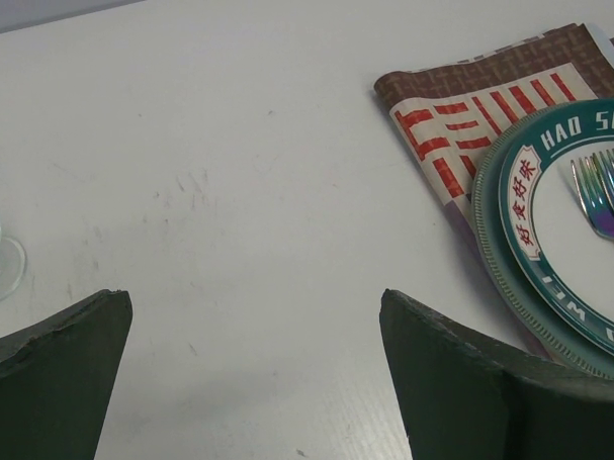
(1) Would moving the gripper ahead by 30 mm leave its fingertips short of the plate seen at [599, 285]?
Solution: yes
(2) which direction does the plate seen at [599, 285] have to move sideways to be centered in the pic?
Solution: left
